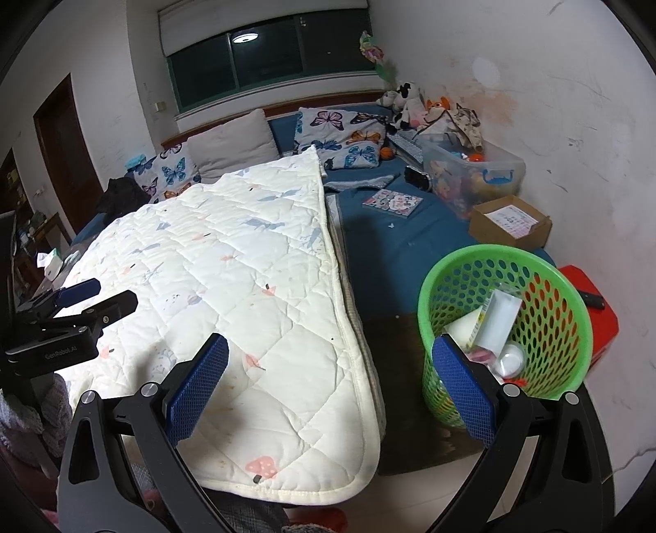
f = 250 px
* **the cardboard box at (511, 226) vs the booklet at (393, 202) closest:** The cardboard box
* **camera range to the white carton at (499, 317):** 12.7 inches
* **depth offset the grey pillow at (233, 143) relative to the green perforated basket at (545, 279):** 45.3 inches
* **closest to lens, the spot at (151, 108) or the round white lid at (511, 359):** The round white lid at (511, 359)
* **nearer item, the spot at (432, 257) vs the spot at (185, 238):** The spot at (185, 238)
